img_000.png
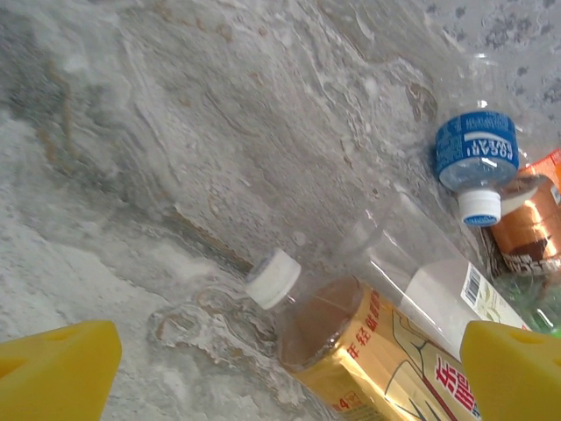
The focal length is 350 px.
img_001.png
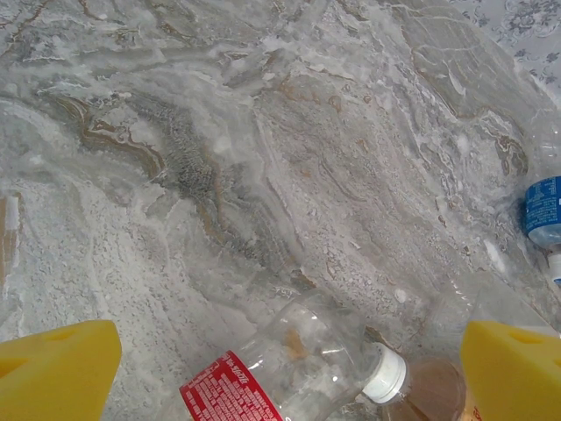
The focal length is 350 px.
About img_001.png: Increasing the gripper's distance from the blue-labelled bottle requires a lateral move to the left.
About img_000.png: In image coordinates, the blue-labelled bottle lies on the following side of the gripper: right.
